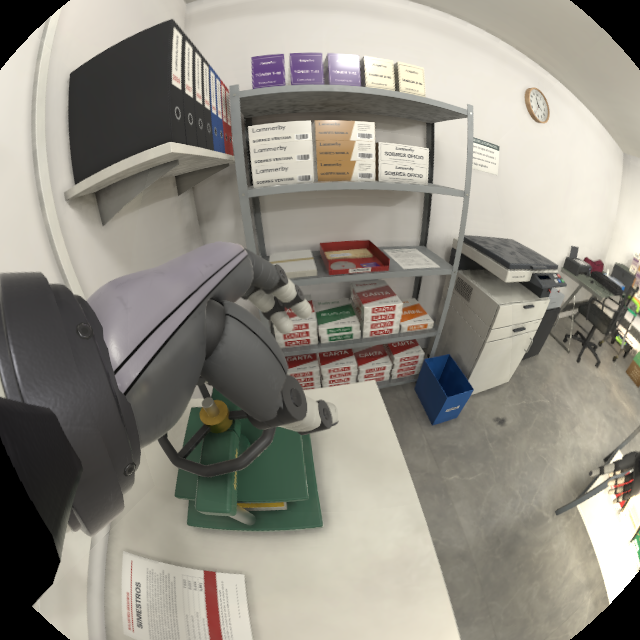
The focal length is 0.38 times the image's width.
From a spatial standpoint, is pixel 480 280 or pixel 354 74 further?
pixel 480 280

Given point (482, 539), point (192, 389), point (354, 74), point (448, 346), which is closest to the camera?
point (192, 389)

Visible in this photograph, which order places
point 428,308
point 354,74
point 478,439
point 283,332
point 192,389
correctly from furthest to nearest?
point 428,308, point 478,439, point 354,74, point 283,332, point 192,389

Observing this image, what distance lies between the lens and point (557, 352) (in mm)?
1682

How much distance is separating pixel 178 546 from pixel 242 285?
54.0cm

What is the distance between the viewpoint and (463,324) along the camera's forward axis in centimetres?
132.7

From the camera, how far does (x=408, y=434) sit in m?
1.316

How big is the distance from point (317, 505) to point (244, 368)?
1.373 ft

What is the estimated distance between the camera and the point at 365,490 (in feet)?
1.288

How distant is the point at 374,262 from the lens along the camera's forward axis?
3.796ft

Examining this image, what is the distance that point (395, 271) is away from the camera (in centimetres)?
107.5

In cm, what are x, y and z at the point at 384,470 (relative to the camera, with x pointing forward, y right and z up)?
(42.4, 13.2, -30.8)

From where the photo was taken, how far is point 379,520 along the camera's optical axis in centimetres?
33.7

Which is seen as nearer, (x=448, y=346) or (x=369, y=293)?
(x=369, y=293)

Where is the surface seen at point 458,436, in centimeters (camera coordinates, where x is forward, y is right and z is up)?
(124.6, 86.9, -73.1)

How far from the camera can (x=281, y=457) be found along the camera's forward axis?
0.362m

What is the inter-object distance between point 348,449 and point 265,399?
1.537 ft

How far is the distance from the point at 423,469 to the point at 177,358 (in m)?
1.482

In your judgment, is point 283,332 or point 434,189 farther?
point 434,189

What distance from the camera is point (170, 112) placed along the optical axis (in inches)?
10.85

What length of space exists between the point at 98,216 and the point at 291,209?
0.953 meters

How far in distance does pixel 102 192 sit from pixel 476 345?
173.4 centimetres

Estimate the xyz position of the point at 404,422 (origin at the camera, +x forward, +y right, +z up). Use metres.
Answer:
(1.391, 0.533, -0.647)
